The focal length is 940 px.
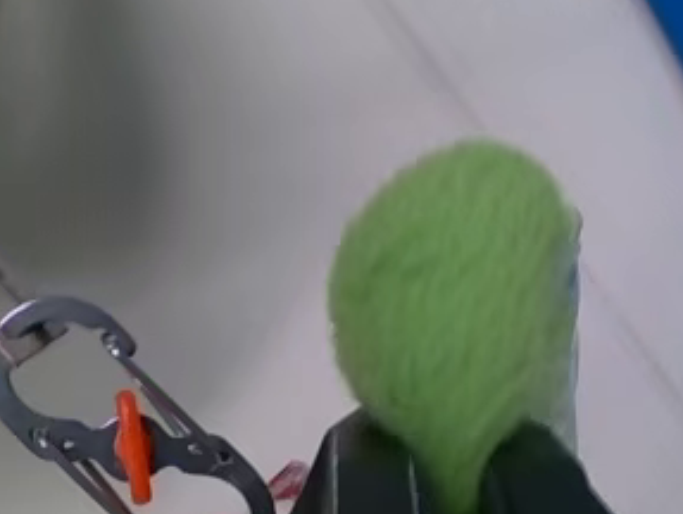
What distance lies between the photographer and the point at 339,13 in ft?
1.012

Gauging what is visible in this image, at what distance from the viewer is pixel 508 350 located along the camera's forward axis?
80 mm

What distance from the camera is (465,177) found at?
88 mm

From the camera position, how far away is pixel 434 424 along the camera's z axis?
78mm

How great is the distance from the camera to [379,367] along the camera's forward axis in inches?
3.20

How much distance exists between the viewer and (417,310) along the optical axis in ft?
0.266

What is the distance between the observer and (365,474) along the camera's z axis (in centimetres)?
7.3

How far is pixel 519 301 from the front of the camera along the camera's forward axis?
82mm

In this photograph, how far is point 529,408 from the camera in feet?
0.262
